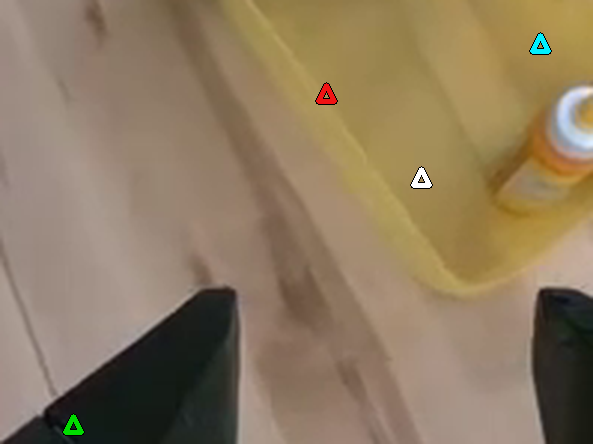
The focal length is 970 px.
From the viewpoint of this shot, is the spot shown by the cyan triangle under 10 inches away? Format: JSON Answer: {"result": false}
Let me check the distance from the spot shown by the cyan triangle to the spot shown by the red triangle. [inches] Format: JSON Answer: {"result_in": 4.6}
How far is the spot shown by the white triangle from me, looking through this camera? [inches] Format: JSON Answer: {"result_in": 18.9}
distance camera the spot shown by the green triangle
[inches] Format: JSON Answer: {"result_in": 2.9}
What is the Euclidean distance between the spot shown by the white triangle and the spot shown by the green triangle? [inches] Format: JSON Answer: {"result_in": 16.4}
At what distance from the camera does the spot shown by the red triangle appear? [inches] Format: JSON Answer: {"result_in": 19.2}
